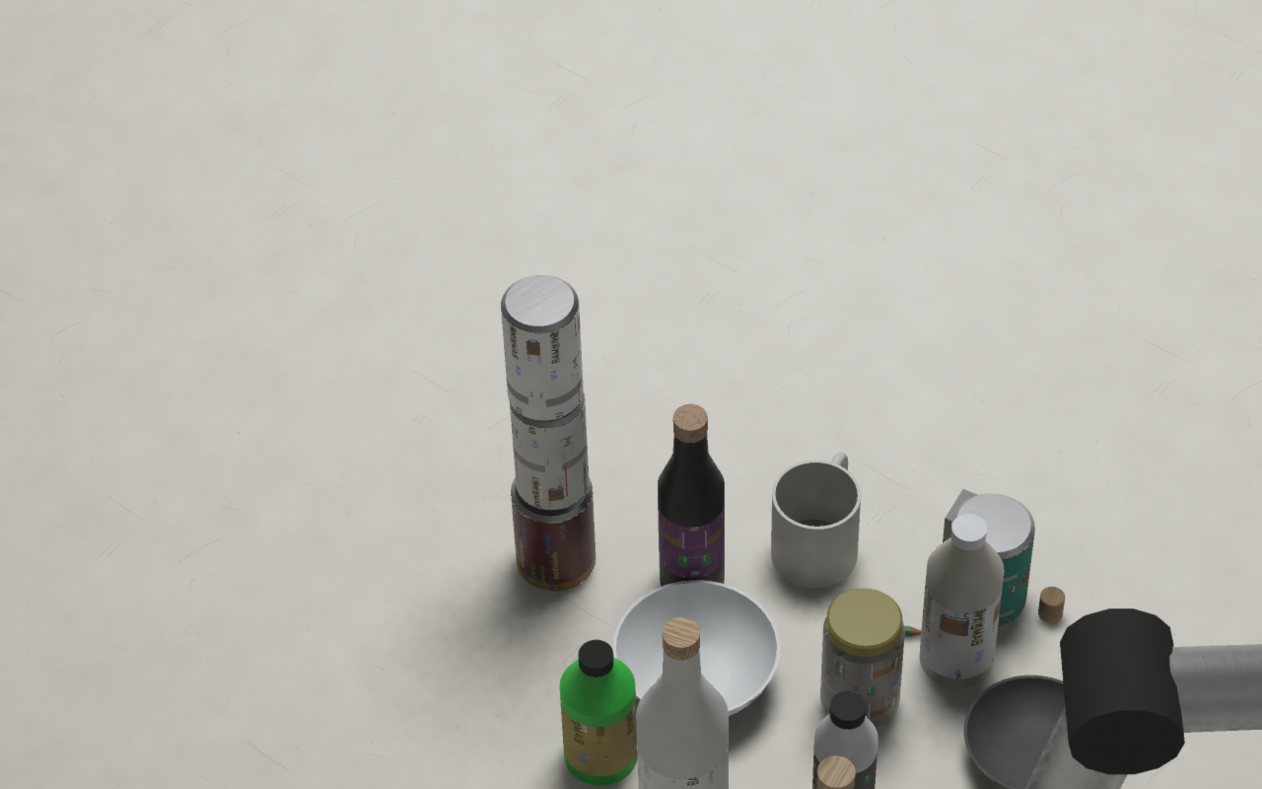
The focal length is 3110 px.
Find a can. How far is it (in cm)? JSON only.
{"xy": [551, 459], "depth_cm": 273.1}
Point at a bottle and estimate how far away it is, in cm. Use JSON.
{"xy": [598, 716], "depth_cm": 264.9}
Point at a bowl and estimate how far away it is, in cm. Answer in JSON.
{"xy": [725, 638], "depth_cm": 281.7}
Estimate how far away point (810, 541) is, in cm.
281.3
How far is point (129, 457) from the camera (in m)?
2.98
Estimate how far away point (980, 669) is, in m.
2.77
